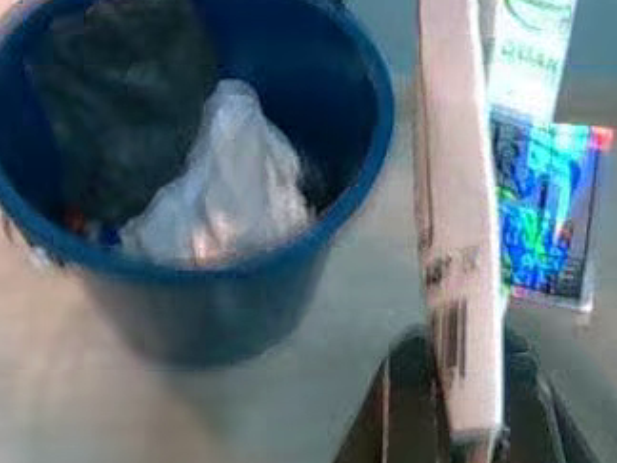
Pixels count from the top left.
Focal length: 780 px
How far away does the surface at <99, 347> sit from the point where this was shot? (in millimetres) Its depth is about 850 millimetres.
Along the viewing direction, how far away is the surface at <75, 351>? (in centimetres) It's 84.8 centimetres away.
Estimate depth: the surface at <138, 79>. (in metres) Around 0.699 metres.
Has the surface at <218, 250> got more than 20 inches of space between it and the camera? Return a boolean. True
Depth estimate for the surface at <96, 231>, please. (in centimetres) 77.1 centimetres from the camera.
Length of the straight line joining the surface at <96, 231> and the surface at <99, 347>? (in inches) Straight line: 5.8 inches.
